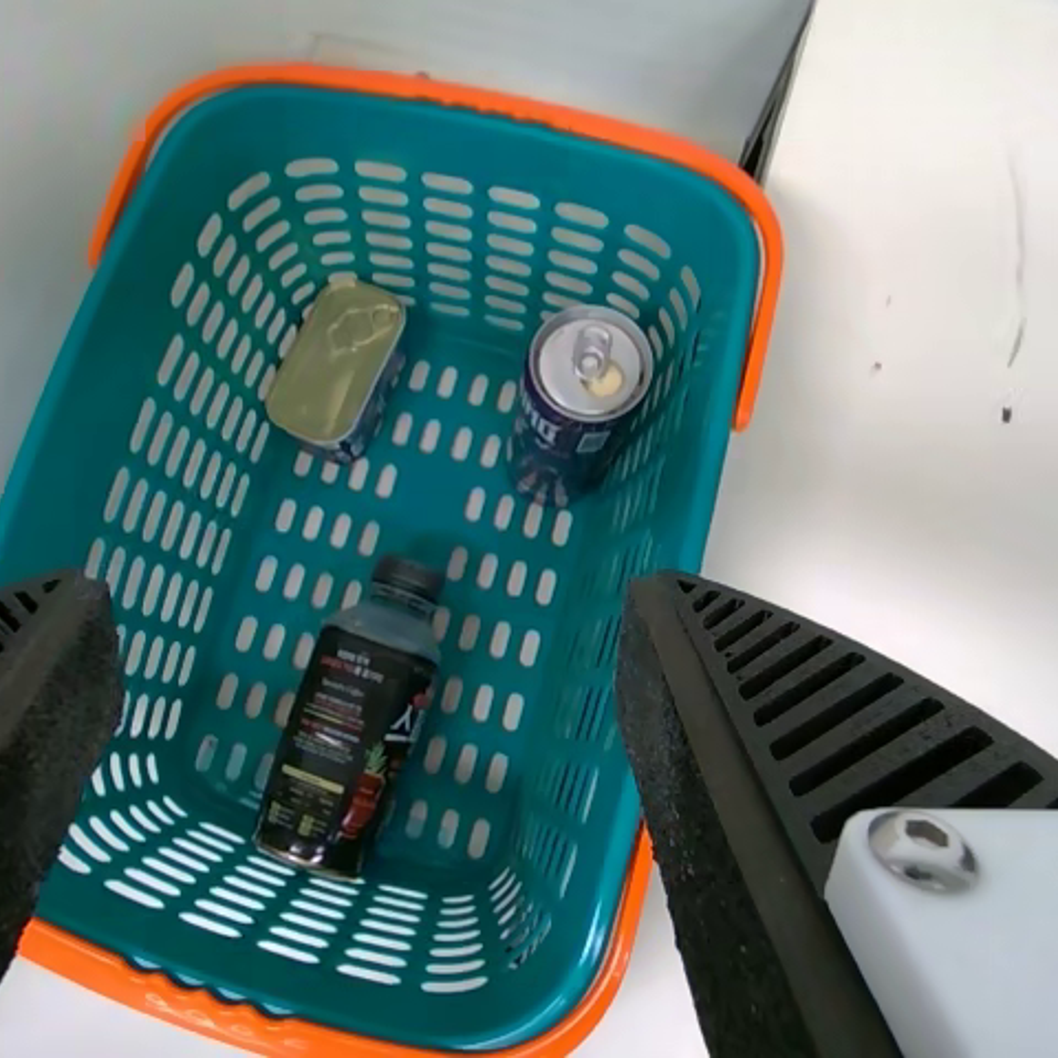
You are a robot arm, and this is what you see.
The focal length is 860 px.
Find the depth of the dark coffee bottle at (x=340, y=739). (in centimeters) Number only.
42.5

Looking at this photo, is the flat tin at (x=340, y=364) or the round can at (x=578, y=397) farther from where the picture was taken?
flat tin

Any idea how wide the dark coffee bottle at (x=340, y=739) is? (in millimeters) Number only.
59

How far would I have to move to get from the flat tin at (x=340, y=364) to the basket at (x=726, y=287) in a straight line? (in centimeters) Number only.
22.6

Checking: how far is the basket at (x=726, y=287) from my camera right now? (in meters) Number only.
0.346

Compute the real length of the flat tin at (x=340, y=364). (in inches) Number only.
4.0

